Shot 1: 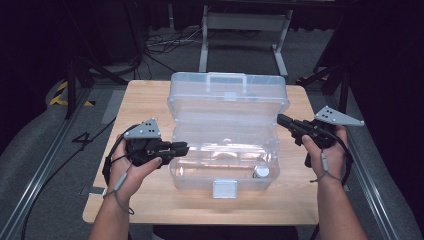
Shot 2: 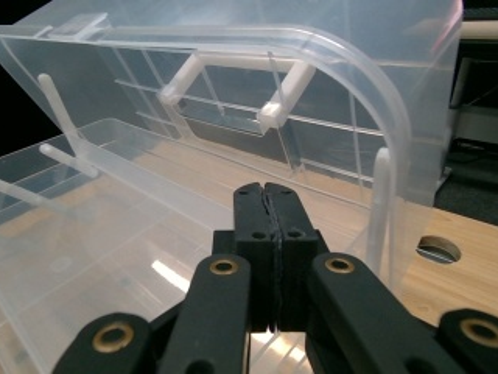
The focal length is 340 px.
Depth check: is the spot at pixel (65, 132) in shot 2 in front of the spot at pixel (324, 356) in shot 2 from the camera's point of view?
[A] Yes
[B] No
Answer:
[B] No
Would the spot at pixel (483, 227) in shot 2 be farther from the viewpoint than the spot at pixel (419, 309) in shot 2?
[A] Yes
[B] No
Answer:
[A] Yes
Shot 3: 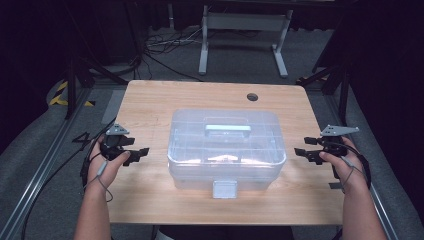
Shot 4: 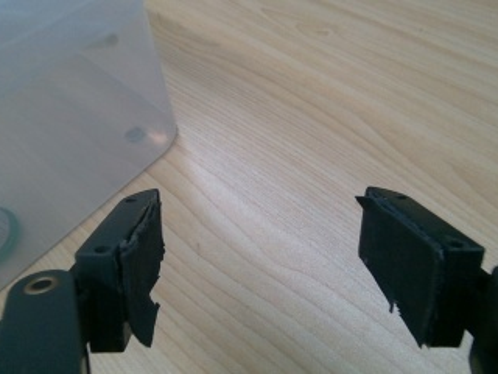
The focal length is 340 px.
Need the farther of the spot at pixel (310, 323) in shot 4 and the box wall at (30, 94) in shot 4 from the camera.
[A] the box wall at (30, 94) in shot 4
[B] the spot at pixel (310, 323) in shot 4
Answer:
[B] the spot at pixel (310, 323) in shot 4
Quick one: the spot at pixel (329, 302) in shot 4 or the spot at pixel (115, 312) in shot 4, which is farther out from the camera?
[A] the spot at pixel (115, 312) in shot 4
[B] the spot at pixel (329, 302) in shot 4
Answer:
[B] the spot at pixel (329, 302) in shot 4
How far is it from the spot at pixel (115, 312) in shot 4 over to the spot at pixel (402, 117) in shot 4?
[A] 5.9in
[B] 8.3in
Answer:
[B] 8.3in
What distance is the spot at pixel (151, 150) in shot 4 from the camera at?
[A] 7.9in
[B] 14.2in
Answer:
[A] 7.9in
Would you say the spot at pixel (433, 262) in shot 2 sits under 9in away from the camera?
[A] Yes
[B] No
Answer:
[B] No
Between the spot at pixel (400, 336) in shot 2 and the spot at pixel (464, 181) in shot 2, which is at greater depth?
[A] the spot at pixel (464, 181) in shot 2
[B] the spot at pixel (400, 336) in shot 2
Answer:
[A] the spot at pixel (464, 181) in shot 2
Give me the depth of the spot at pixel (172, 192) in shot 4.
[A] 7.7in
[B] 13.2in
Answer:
[A] 7.7in
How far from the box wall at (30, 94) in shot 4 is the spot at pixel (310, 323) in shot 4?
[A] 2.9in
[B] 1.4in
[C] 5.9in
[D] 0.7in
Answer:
[C] 5.9in
